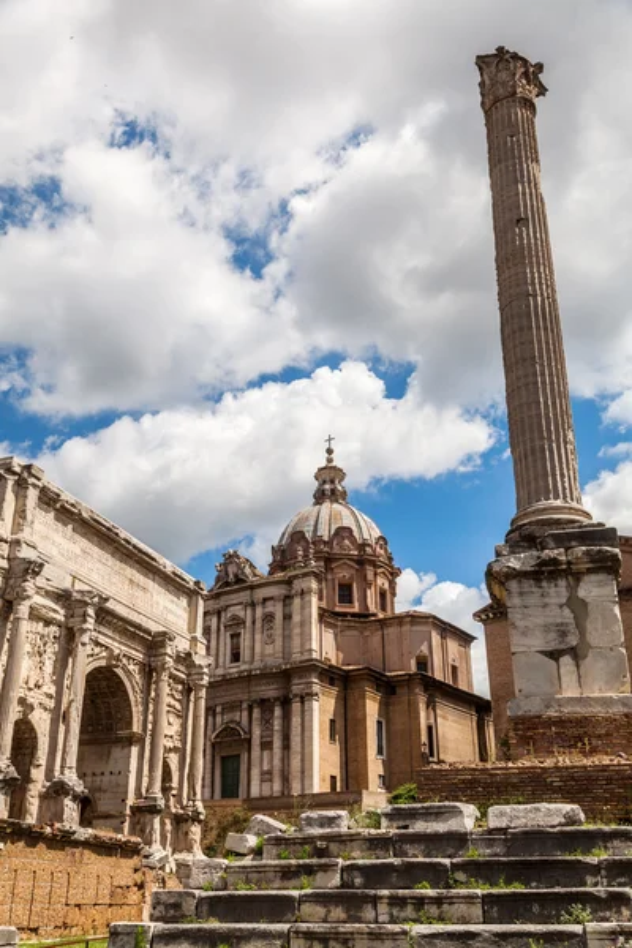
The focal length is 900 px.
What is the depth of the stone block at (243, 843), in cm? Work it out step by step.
Edge pixels: (224, 844), (257, 844)
True span ≈ 39.7 cm
Span in the image = 257 - 224 = 33 px
Distance from the camera = focal length * true span / span in the image = 900 * 39.7 / 33 = 1082.7 cm
